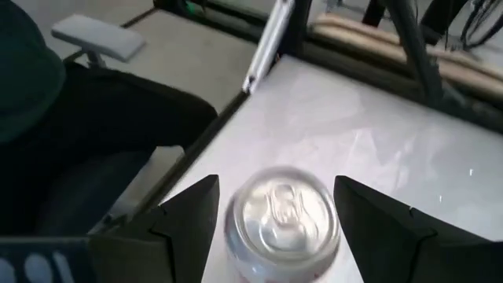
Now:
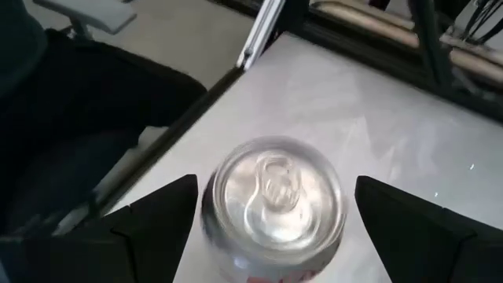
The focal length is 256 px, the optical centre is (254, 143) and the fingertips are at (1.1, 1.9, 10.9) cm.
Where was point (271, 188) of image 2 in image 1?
[279, 210]
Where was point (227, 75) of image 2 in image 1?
[234, 100]
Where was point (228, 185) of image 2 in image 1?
[245, 207]
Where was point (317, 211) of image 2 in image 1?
[317, 225]
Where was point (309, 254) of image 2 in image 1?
[311, 260]
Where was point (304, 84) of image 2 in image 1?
[307, 103]
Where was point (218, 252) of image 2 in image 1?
[239, 261]
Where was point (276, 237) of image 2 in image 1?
[285, 248]
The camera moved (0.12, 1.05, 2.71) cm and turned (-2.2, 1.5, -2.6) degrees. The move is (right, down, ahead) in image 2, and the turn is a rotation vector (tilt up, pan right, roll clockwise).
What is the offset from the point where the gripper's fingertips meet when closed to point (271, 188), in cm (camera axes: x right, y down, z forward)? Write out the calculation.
Same point in image 1: (279, 210)
Lens distortion: small
Corrected for the turn = (279, 210) rotated by (2.2, -1.5, 2.6) degrees = (269, 200)
Shift in y = 200 - 188 = 12 px
Pixels from centre = 200 - 143 = 57 px
Depth = (focal length · move down - pixels from centre · move ahead) / shift = (256 · 1.05 - 57 · 2.71) / 12 = (268.8 - 154.47) / 12 = 114.33 / 12 = 9.5 cm
Right of the camera = (x - centre x) · depth / focal length = (271 - 254) · 9.5 / 256 = 0.6 cm
Down from the camera = (y - centre y) · depth / focal length = (188 - 143) · 9.5 / 256 = 1.7 cm
Offset = (right, down, depth) - fingertips = (0.6, 1.7, 9.5) - (1.1, 1.9, 10.9) = (-0.5, -0.2, -1.4) cm
Between the fingers? yes
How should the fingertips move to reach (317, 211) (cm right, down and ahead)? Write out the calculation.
Same point in image 1: (317, 225)
Lens distortion: small
Corrected for the turn = (317, 225) rotated by (2.2, -1.5, 2.6) degrees = (306, 216)
Shift in x = 306 - 317 = -11 px
Pixels from centre = 306 - 254 = 52 px
Depth = (focal length · move right - pixels from centre · move ahead) / shift = (256 · 0.12 - 52 · 2.71) / (-11) = (30.72 - 140.92) / (-11) = -110.2 / (-11) = 10.0 cm
Right of the camera = (x - centre x) · depth / focal length = (317 - 254) · 10.0 / 256 = 2.5 cm
Down from the camera = (y - centre y) · depth / focal length = (211 - 143) · 10.0 / 256 = 2.7 cm
Offset = (right, down, depth) - fingertips = (2.5, 2.7, 10.0) - (1.1, 1.9, 10.9) = (1.4, 0.8, -0.9) cm
Between the fingers? yes
